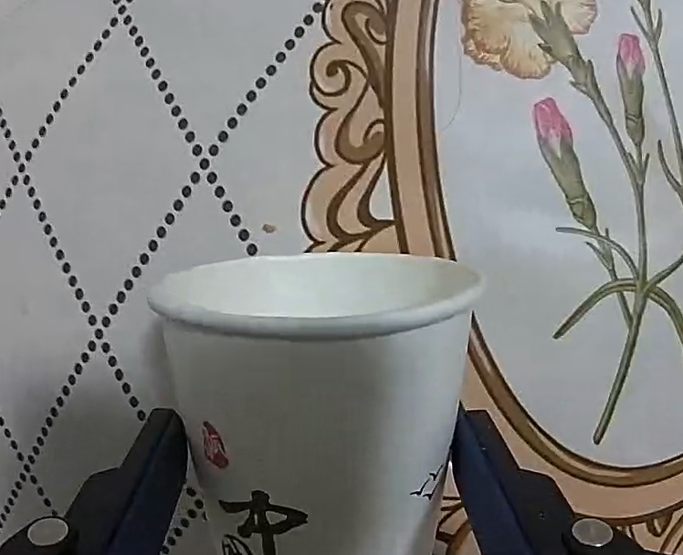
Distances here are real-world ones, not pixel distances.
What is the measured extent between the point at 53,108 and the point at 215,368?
0.129 meters

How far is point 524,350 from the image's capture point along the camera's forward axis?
15.7 centimetres

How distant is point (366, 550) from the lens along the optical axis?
102 mm

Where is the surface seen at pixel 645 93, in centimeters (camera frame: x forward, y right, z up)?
(14.9, 9.4, 5.6)

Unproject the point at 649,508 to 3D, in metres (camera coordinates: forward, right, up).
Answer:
(0.155, 0.103, -0.076)

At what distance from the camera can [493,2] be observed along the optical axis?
0.499 ft

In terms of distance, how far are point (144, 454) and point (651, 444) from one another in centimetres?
14.9

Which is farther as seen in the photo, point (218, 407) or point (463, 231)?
point (463, 231)

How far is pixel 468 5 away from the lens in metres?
0.153

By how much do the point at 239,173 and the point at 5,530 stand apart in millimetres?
165

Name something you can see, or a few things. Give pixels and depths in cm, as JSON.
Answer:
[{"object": "white paper cup", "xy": [317, 434], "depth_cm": 9.0}, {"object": "counter", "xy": [104, 41], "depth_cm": 16.2}]

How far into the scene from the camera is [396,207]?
158mm

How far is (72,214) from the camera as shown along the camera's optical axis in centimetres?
16.6

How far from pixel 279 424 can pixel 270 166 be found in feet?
0.298

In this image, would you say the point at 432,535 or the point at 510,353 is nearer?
the point at 432,535

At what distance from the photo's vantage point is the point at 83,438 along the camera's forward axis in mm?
170

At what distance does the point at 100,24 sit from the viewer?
0.532 feet

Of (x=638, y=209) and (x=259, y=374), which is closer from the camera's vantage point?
(x=259, y=374)
